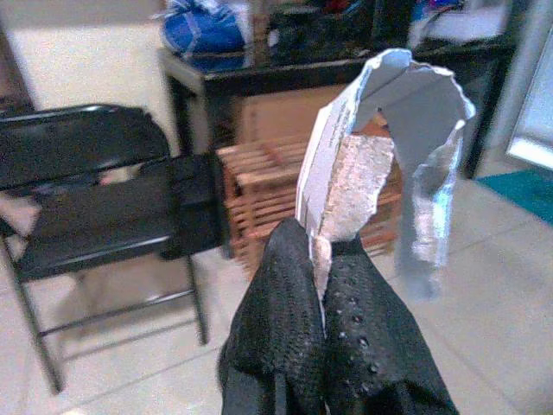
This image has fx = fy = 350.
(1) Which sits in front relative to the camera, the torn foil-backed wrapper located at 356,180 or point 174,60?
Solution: Should be the torn foil-backed wrapper located at 356,180.
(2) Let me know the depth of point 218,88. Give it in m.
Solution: It's 0.974 metres away.
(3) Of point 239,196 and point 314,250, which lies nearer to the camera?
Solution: Point 314,250 is closest.
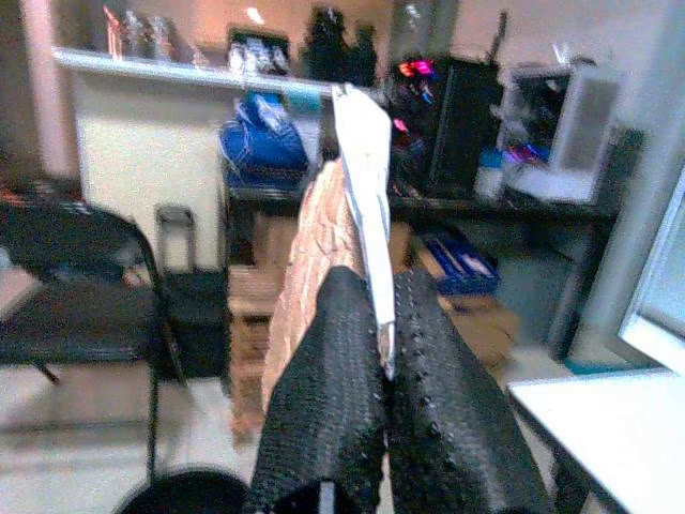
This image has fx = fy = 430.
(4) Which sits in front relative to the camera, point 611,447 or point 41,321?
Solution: Should be point 611,447.
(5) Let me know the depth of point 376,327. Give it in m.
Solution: It's 0.071 metres away.
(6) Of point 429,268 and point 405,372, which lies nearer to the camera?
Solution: Point 405,372 is closest.
